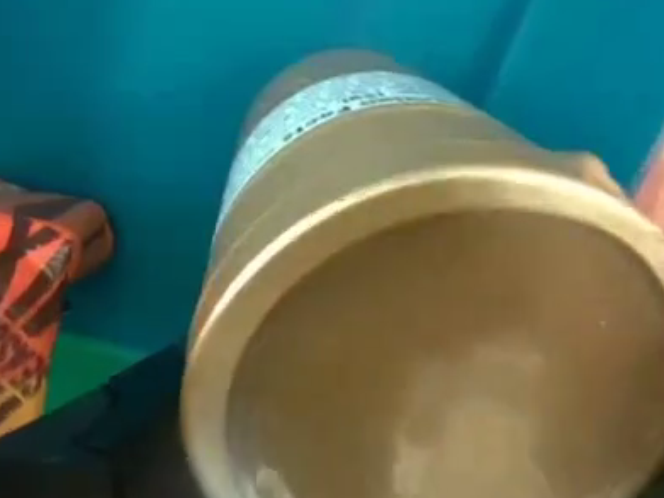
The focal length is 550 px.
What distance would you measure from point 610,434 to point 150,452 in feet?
0.192

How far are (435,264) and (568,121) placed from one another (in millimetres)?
83

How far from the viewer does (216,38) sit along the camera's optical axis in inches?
5.86

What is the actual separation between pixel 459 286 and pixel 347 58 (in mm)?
83

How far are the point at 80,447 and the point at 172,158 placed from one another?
115 millimetres

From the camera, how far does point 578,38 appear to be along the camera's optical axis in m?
0.130

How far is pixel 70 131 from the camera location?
6.15 inches

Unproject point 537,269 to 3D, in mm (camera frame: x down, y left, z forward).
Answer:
(2, -23, 62)

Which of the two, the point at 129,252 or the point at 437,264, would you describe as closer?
the point at 437,264

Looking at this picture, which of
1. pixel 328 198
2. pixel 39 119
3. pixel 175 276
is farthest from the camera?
pixel 175 276

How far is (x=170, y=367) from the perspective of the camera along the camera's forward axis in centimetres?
7.9

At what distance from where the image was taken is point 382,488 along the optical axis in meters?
0.073

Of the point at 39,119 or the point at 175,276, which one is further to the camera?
the point at 175,276

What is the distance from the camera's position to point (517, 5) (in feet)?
0.491

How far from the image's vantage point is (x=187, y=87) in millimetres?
154

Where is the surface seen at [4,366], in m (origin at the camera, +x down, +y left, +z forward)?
(0.025, 0.070, 0.118)

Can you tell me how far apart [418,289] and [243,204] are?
0.083ft

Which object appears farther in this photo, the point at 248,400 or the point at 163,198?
the point at 163,198

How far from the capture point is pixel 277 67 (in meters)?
0.153

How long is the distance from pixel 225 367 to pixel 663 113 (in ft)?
0.292

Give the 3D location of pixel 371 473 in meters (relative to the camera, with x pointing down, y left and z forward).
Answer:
(0.029, -0.005, 0.072)

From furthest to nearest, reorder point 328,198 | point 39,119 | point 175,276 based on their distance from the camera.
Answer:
point 175,276
point 39,119
point 328,198

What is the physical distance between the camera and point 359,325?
0.063 metres
